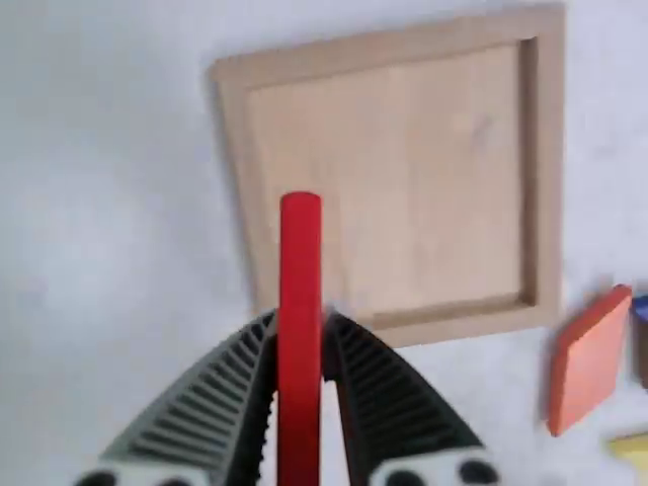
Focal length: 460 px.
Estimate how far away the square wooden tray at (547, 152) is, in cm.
18.7
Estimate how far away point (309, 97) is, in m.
0.166
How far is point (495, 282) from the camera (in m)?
0.195
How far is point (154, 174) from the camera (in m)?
0.175
